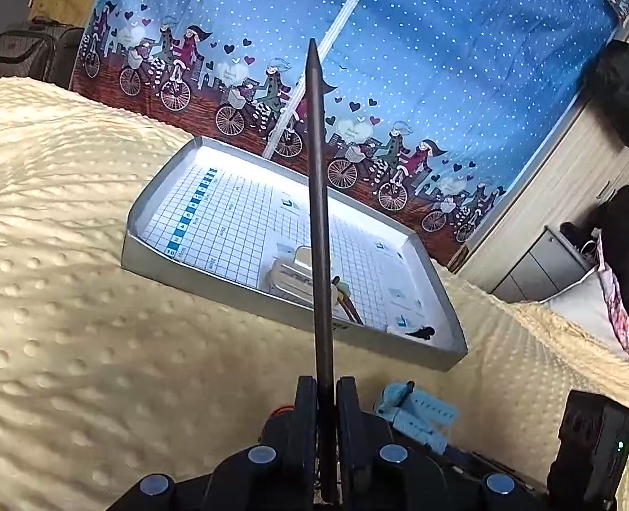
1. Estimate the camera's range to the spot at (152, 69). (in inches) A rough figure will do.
34 in or so.
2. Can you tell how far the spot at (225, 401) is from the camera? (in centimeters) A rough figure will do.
Roughly 20 cm.
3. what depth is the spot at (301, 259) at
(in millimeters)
I'd estimate 308 mm.
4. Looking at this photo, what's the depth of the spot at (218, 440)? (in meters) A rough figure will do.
I'd say 0.18 m.
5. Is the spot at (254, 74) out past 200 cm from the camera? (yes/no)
No
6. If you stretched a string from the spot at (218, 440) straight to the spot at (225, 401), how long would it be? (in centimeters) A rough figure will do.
Somewhere around 3 cm.
